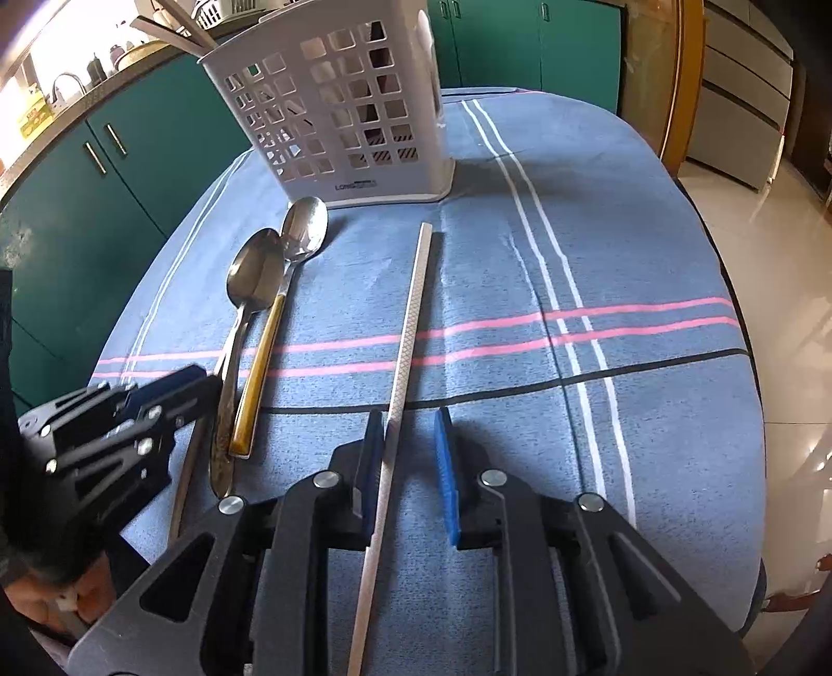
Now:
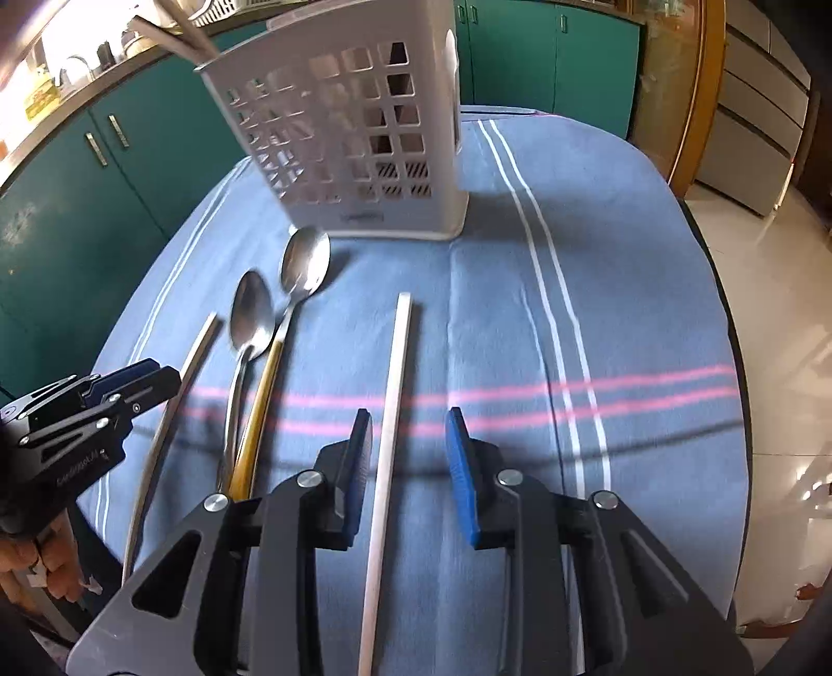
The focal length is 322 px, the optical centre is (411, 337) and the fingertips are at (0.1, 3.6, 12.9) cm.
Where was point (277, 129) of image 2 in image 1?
[273, 108]
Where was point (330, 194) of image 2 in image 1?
[324, 165]
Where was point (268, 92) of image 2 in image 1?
[263, 75]
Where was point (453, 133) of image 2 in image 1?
[433, 100]
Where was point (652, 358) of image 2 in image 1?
[647, 288]
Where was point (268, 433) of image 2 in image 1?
[269, 384]
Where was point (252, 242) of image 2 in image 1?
[252, 222]
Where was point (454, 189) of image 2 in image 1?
[439, 153]
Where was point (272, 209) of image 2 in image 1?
[269, 193]
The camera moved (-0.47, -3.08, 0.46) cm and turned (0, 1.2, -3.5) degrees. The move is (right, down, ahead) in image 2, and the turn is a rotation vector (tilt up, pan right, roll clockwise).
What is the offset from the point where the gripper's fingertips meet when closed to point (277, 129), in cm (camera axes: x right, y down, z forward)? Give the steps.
Match in image 1: (273, 108)
Lens distortion: too large to triangulate
Depth by eye ~ 14.8 cm
Right of the camera ~ -7.9 cm
Down from the camera ~ -12.3 cm
From the fingertips = (right, down, depth) - fingertips = (-7.9, -12.3, 14.8) - (0.1, 3.6, 12.9) = (-8.0, -15.9, 1.9) cm
Would the fingertips close on that exact spot? no
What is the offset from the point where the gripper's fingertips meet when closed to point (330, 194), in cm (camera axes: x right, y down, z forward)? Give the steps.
Match in image 1: (324, 165)
Lens distortion: too large to triangulate
Depth by eye ~ 19.3 cm
Right of the camera ~ -5.3 cm
Down from the camera ~ -9.5 cm
From the fingertips = (right, down, depth) - fingertips = (-5.3, -9.5, 19.3) - (0.1, 3.6, 12.9) = (-5.4, -13.1, 6.4) cm
Would the fingertips close on that exact spot? no
